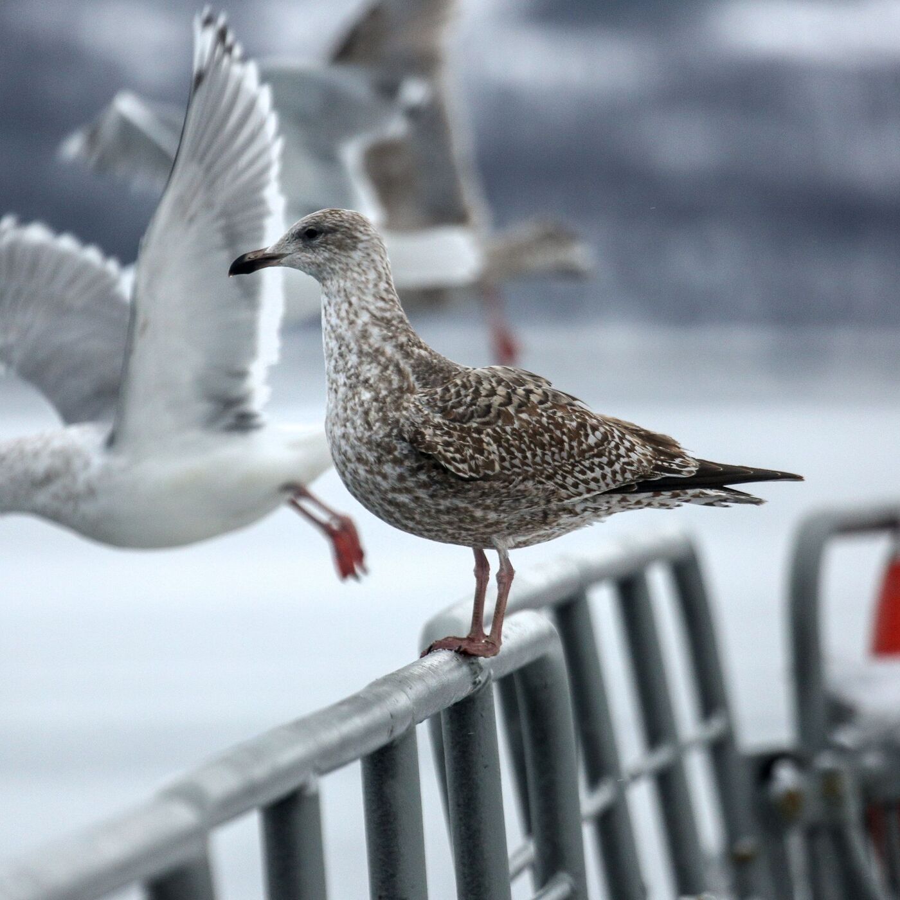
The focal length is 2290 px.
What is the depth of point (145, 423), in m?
2.156
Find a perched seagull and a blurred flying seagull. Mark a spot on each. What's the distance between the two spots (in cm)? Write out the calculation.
Perched seagull: at (468, 425), depth ≈ 192.7 cm
Blurred flying seagull: at (308, 153), depth ≈ 318.8 cm
Gap across the image ≈ 44.6 cm
Depth gap = 318.8 - 192.7 = 126.1 cm
Total distance = sqrt(gap across the image^2 + depth gap^2) = sqrt(44.6^2 + 126.1^2) = 133.8 cm
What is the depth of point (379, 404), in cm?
189.1
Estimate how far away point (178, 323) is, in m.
2.150
